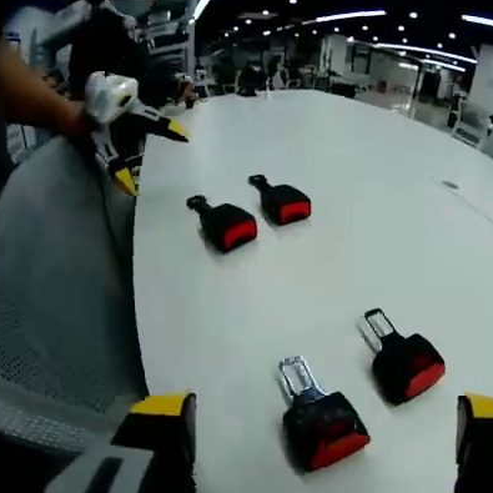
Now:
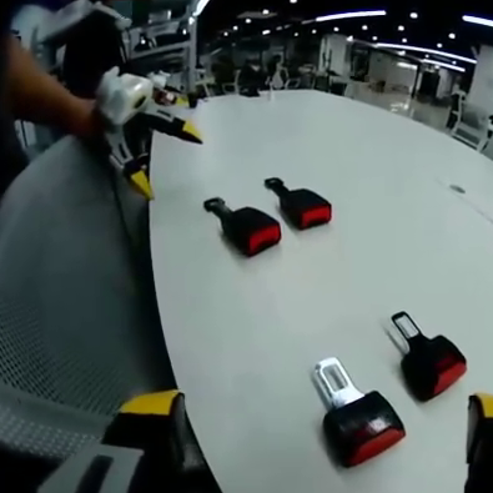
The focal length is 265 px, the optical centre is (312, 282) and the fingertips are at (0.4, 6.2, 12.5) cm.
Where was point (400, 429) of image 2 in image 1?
[363, 434]
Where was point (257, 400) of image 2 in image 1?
[220, 399]
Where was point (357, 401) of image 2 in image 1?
[319, 402]
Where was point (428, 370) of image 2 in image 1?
[402, 370]
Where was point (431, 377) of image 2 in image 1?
[404, 379]
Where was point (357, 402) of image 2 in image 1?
[319, 403]
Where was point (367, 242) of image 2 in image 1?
[348, 239]
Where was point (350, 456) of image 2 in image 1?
[310, 460]
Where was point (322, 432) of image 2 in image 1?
[282, 435]
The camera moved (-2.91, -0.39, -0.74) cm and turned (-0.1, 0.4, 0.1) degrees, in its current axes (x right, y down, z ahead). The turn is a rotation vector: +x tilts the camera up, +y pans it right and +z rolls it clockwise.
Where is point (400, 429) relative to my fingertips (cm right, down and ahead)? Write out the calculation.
In image 1: (363, 434)
Lens distortion: too large to triangulate
Estimated depth ≈ 16.3 cm
Right of the camera ≈ 6.3 cm
Down from the camera ≈ 10.7 cm
From the fingertips = (right, down, depth) − fingertips = (6.3, 10.7, 16.3) − (0.4, 6.2, 12.5) = (5.9, 4.5, 3.8) cm
Would closing now pinch that exact spot? no
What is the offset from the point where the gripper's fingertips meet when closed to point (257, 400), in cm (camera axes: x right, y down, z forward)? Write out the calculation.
In image 1: (220, 399)
Lens distortion: too large to triangulate
Estimated depth ≈ 19.4 cm
Right of the camera ≈ -4.4 cm
Down from the camera ≈ 9.4 cm
From the fingertips = (right, down, depth) − fingertips = (-4.4, 9.4, 19.4) − (0.4, 6.2, 12.5) = (-4.8, 3.2, 6.9) cm
Would closing now pinch that exact spot? no
